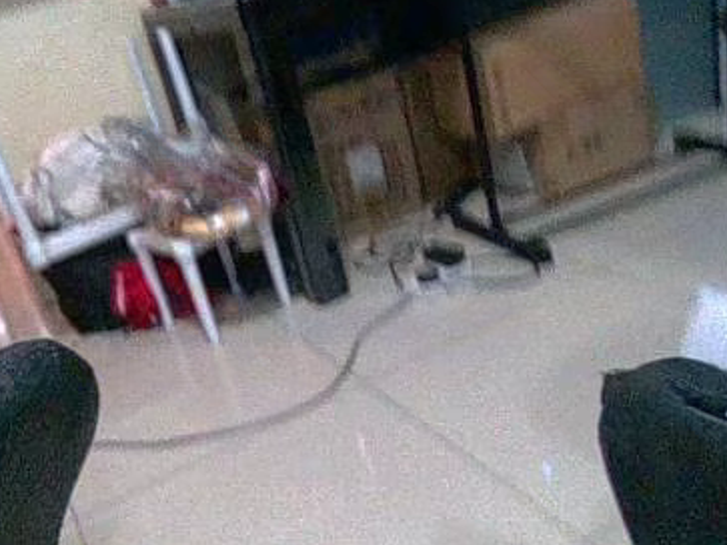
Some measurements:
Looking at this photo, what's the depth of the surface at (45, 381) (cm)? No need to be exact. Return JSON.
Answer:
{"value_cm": 8}
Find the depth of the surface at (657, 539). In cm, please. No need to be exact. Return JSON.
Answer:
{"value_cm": 9}
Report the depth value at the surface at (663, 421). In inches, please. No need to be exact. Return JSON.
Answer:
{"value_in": 4}
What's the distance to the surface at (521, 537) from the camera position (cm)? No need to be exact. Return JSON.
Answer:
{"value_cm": 103}
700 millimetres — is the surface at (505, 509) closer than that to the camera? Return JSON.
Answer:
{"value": false}
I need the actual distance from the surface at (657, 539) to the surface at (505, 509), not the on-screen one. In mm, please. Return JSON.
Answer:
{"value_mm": 1040}
